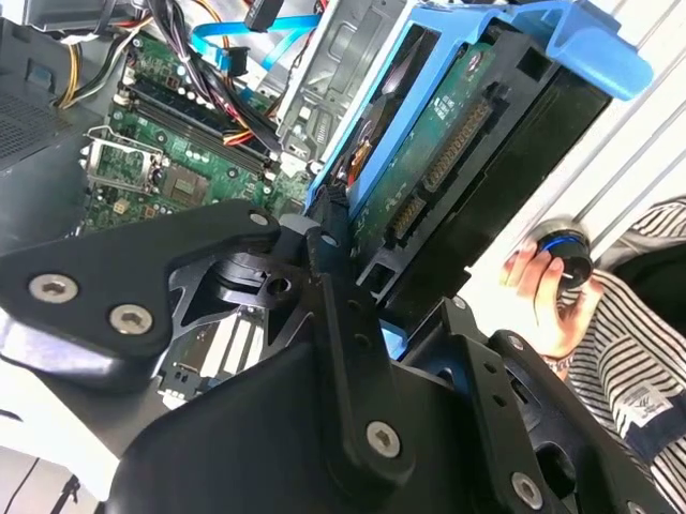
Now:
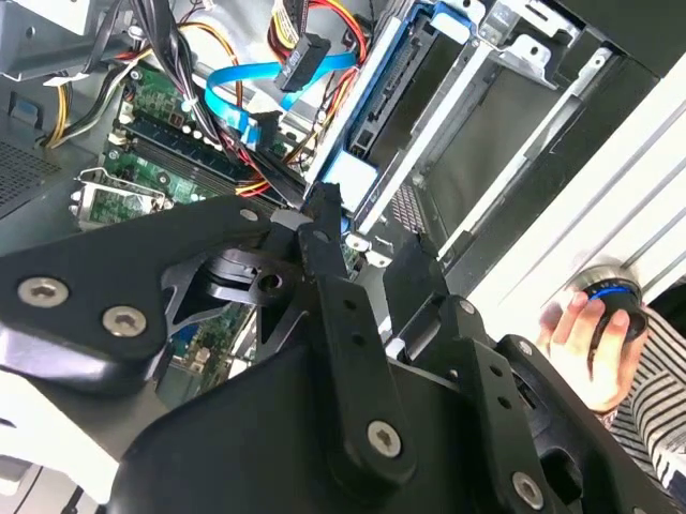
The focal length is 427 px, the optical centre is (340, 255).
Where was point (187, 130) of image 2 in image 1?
[182, 91]
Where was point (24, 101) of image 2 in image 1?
[39, 67]
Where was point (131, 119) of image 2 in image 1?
[133, 81]
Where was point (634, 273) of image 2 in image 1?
[583, 227]
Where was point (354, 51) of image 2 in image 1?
[318, 12]
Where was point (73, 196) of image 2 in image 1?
[82, 151]
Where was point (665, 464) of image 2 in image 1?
[622, 417]
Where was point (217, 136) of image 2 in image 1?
[207, 92]
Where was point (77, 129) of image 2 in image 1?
[86, 91]
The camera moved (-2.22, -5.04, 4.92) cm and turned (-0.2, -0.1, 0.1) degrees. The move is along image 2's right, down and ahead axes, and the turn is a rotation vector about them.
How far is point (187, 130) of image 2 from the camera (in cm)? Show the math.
In image 1: (182, 91)
Lens distortion: small
With the camera's turn undone = (182, 91) rotated by (0.2, 0.1, -0.1) degrees = (182, 90)
Parallax in y = 90 - 130 = -40 px
Pixels from centre = 90 - 255 = -165 px
Depth = (focal length * move down - pixels from centre * move ahead) / parallax = (427 * (-5.04) - (-165) * 4.92) / (-40) = (-2152.08 - (-811.8)) / (-40) = -1340.28 / (-40) = 33.5 cm
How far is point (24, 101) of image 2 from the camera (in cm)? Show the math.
In image 1: (39, 67)
Lens distortion: small
With the camera's turn undone = (39, 67) rotated by (0.2, 0.1, -0.1) degrees = (39, 66)
Parallax in y = 66 - 101 = -35 px
Pixels from centre = 66 - 255 = -189 px
Depth = (focal length * move down - pixels from centre * move ahead) / parallax = (427 * (-5.04) - (-189) * 4.92) / (-35) = (-2152.08 - (-929.88)) / (-35) = -1222.2 / (-35) = 34.9 cm
